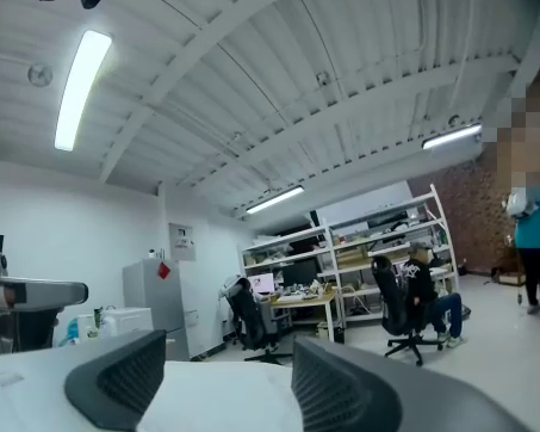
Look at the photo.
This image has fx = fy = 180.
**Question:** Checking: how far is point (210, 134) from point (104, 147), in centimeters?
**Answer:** Straight line: 135 cm.

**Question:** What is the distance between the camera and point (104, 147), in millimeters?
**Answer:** About 1586 mm.

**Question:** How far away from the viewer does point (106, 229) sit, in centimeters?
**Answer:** Around 161 cm.

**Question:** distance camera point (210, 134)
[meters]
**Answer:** Roughly 2.16 m.

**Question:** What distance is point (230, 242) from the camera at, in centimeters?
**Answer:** Maybe 348 cm.

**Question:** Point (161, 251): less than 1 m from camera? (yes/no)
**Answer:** No.

